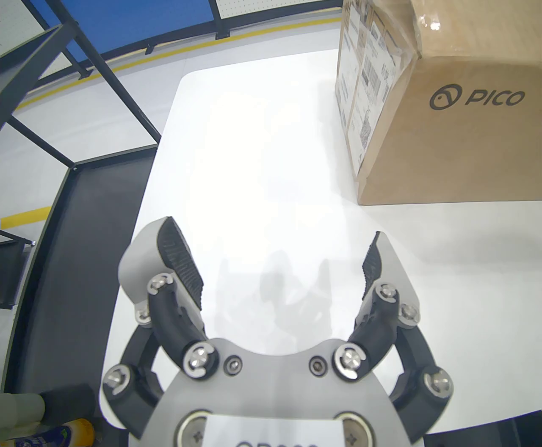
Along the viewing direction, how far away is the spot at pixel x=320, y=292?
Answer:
Roughly 215 mm.
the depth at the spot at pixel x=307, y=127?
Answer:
Roughly 316 mm.
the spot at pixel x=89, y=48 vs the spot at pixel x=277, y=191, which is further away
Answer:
The spot at pixel x=89, y=48.
